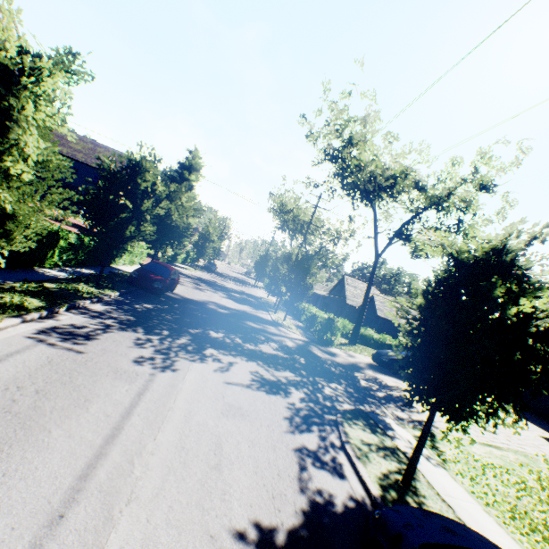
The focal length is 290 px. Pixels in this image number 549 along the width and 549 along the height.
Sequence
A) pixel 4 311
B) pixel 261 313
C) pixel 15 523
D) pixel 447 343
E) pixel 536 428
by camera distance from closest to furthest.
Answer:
pixel 15 523
pixel 447 343
pixel 4 311
pixel 536 428
pixel 261 313

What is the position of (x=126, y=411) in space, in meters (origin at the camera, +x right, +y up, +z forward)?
(-2.85, -2.64, 5.48)

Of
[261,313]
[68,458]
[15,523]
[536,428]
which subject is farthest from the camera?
[261,313]

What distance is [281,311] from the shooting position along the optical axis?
30.2 metres

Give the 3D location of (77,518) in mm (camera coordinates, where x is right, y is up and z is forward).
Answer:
(-2307, -2847, 3341)

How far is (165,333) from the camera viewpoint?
10.5 meters

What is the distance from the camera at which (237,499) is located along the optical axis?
14.8 ft

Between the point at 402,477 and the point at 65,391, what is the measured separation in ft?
24.2

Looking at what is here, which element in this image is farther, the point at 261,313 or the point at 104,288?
the point at 261,313

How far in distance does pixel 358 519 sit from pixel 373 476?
4.98 ft

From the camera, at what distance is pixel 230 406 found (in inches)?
284

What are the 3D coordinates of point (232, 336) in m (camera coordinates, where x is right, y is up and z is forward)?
(-2.03, -2.97, 13.74)

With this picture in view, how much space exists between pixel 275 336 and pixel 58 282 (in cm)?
1104

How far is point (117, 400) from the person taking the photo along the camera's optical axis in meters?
5.71

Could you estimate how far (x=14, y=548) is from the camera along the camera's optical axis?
2848 millimetres

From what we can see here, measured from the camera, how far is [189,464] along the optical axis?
15.8ft

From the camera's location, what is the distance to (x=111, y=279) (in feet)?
49.4

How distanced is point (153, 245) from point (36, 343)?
46.4 ft

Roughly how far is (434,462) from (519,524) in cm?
195

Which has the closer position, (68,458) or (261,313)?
(68,458)

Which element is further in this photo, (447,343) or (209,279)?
(209,279)

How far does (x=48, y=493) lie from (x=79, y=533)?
0.68 m

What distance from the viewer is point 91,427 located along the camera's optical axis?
15.7 ft
